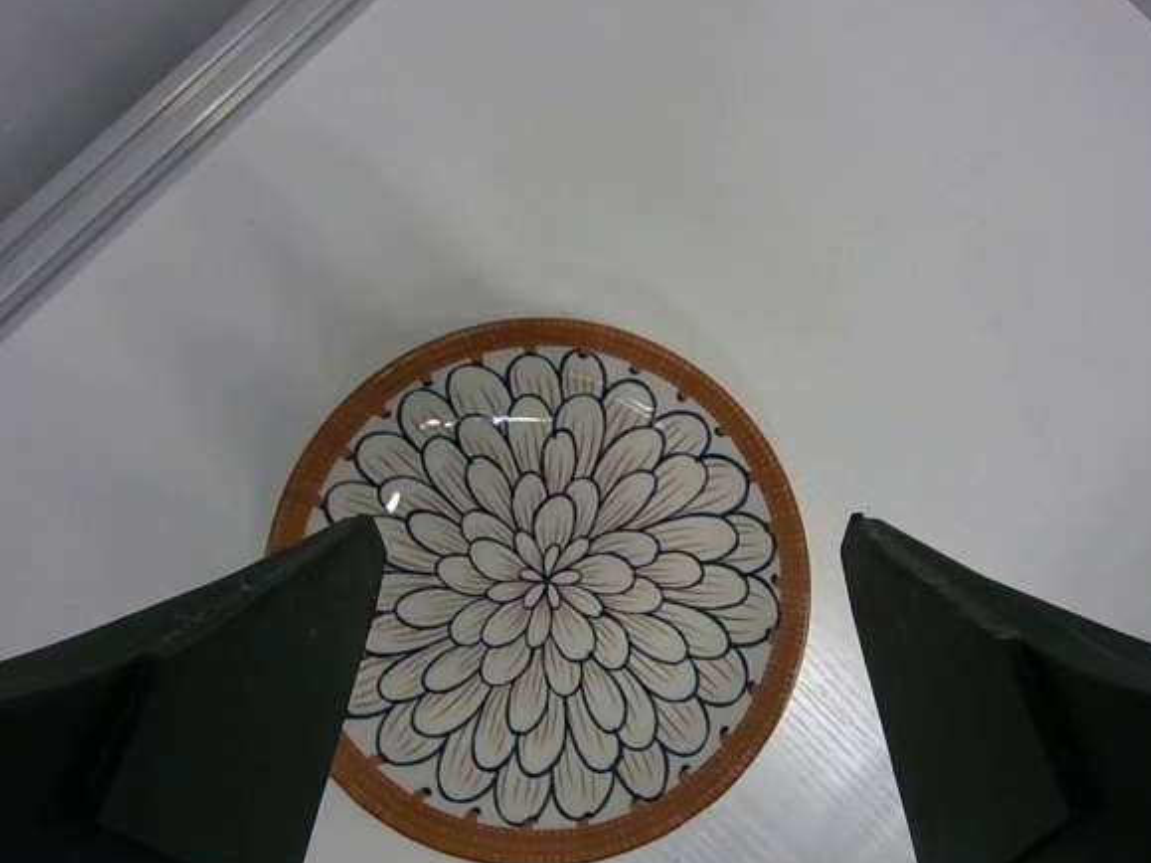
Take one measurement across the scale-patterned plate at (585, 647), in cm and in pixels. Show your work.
Actual span ≈ 20.3 cm
Edge pixels: (477, 326), (624, 849)
Span in the image = √((624 − 477)² + (849 − 326)²) = 543 px
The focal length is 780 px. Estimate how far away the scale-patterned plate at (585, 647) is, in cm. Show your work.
Distance from the camera = focal length × actual span ÷ span in the image = 780 × 20.3 ÷ 543 = 29.2 cm
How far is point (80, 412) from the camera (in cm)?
31.9
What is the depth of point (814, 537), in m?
0.333
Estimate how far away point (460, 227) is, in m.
0.337
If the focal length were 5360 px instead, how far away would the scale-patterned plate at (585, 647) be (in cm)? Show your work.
Distance from the camera = focal length × actual span ÷ span in the image = 5360 × 20.3 ÷ 543 = 200.4 cm
